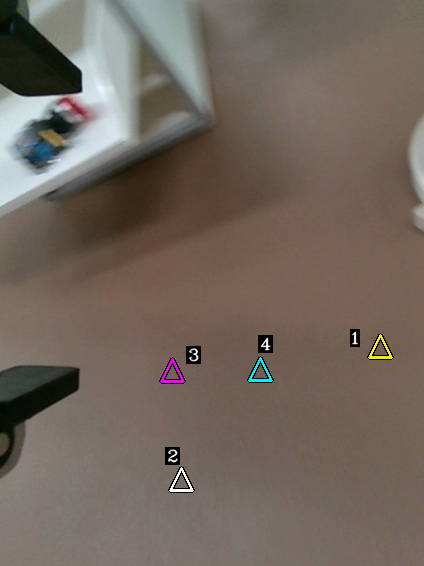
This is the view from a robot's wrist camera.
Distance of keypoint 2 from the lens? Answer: 40.2 centimetres.
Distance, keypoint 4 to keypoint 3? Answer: 9.3 centimetres.
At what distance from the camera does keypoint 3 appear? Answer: 45.5 centimetres.
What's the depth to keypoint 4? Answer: 41.1 centimetres.
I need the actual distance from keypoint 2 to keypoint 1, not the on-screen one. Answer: 20.2 centimetres.
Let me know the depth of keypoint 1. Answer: 36.8 centimetres.
